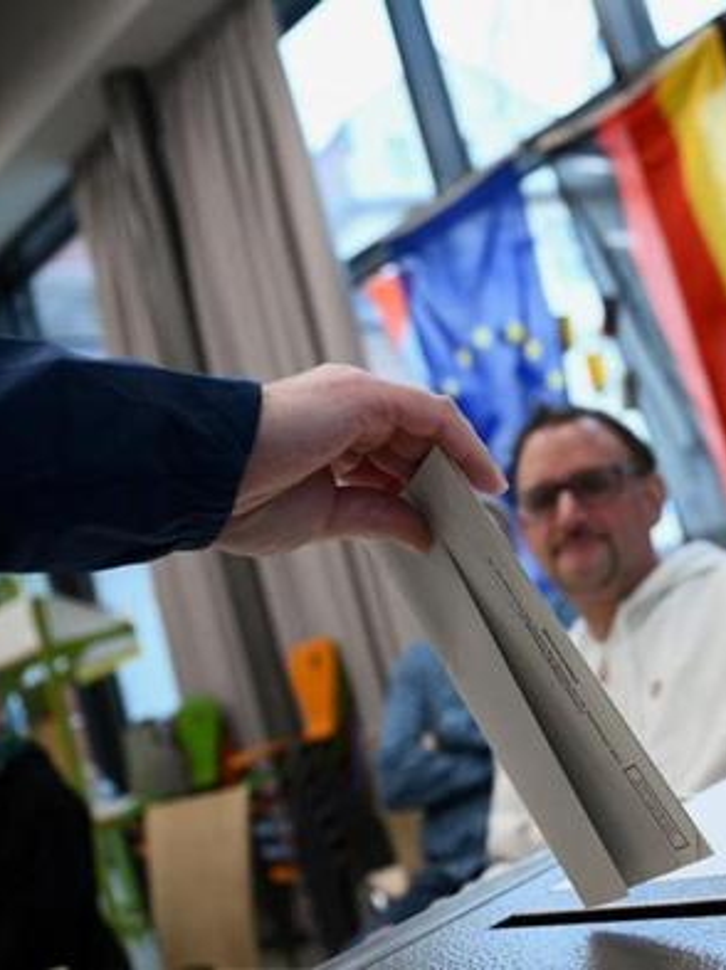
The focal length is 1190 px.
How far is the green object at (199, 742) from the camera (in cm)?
410.5
